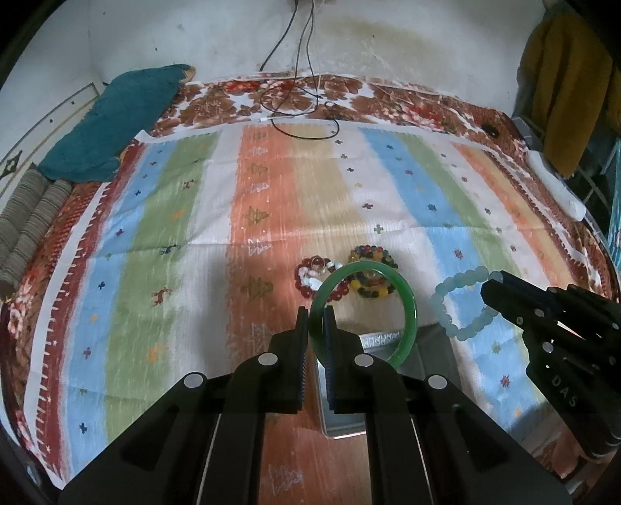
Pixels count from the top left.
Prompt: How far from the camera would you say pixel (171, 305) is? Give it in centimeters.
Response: 26.9 cm.

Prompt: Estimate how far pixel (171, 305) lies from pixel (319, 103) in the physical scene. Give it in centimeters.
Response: 72.6 cm.

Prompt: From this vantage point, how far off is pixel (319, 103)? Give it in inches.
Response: 26.5 in.

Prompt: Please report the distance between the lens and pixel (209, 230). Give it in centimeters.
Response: 34.6 cm.

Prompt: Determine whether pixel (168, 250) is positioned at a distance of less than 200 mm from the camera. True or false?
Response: False.

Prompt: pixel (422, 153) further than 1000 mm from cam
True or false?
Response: False.

